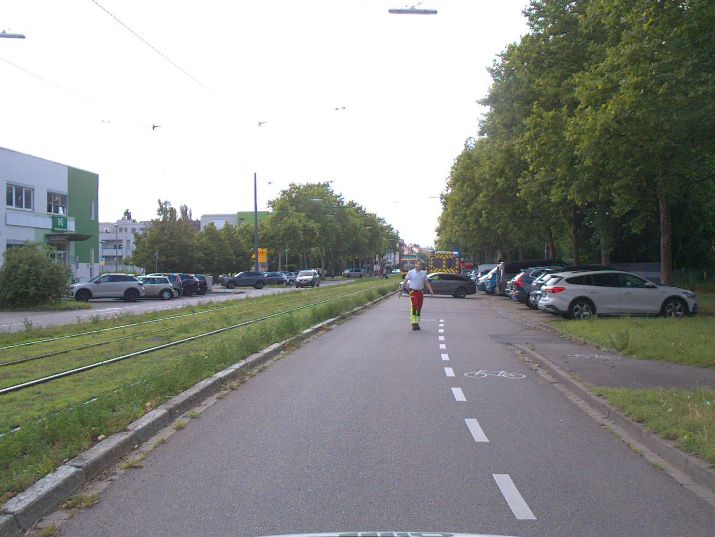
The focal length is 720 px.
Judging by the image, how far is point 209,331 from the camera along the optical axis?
1819 cm

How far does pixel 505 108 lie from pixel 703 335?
64.5 feet

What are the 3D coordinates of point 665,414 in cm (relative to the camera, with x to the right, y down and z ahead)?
(291, 131, 684)

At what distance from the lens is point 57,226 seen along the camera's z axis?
2144 inches

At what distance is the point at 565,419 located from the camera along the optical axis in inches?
289

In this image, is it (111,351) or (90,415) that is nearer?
(90,415)

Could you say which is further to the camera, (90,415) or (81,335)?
(81,335)

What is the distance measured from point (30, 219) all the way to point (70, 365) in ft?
143

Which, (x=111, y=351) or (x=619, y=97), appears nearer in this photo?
(x=111, y=351)

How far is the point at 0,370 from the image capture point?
1116 cm

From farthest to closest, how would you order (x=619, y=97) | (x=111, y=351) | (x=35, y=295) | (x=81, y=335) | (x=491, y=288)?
(x=491, y=288)
(x=35, y=295)
(x=619, y=97)
(x=81, y=335)
(x=111, y=351)

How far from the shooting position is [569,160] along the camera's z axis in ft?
74.0

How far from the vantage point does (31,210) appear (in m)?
51.8

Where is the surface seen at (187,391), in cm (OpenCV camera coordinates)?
(-191, 132, 812)

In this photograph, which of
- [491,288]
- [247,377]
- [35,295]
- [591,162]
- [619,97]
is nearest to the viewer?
[247,377]

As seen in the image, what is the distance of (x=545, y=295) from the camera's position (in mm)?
22299

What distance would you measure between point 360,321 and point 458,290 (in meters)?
23.4

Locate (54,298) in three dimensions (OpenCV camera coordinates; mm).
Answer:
(-13956, 1313, 33200)

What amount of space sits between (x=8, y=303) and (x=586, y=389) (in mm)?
30046

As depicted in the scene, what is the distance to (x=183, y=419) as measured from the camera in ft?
23.8

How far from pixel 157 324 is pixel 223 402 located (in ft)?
43.7

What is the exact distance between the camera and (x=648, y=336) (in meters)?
13.9

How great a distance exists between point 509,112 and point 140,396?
28698 mm
